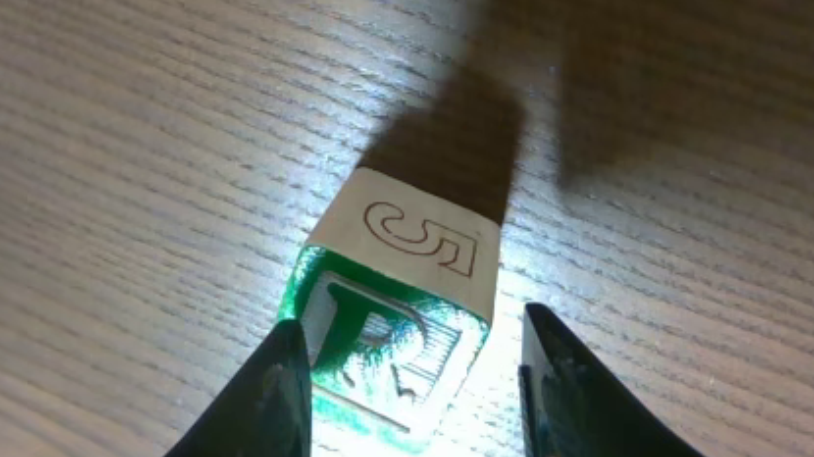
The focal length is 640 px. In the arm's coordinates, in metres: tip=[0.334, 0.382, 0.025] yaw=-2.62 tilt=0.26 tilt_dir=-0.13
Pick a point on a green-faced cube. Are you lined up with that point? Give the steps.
Green-faced cube: at (389, 297)
Spot straight below the gripper: (397, 364)
Error right in the picture ≈ -0.002 m
Error up in the picture ≈ 0.011 m
Picture right, in the arm's axes = (cos(yaw), sin(yaw)) = (cos(-2.62), sin(-2.62)) = (-0.867, -0.498)
Picture up, in the arm's axes = (-sin(yaw), cos(yaw)) = (0.498, -0.867)
Move = error right × picture right + error up × picture up = -0.002 × (-0.867, -0.498) + 0.011 × (0.498, -0.867) = (0.007, -0.009) m
Target = tip + move = (0.334, 0.382) + (0.007, -0.009) = (0.341, 0.373) m
Distance to move = √(0.007² + (-0.009)²) = 0.011 m
Lined up (within 0.02 m)? 0.011 < 0.02, so yes
